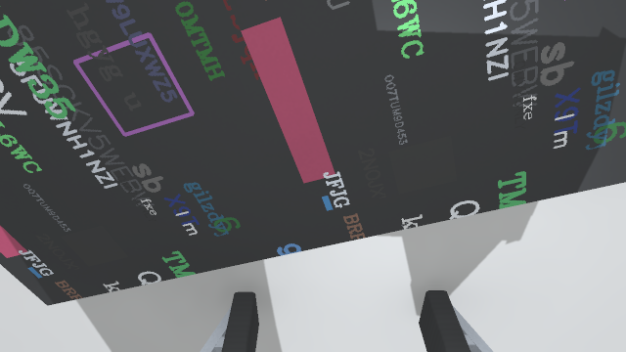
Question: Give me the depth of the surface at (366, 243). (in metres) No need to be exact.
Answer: Approximately 0.12 metres.

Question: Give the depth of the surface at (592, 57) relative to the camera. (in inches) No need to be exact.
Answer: Approximately 3 inches.

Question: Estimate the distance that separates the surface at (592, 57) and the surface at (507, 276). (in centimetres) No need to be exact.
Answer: Approximately 8 centimetres.

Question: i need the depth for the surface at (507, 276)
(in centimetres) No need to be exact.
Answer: Approximately 12 centimetres.

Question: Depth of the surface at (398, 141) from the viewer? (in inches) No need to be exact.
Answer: Approximately 3 inches.

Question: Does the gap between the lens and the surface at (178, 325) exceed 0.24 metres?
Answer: No.

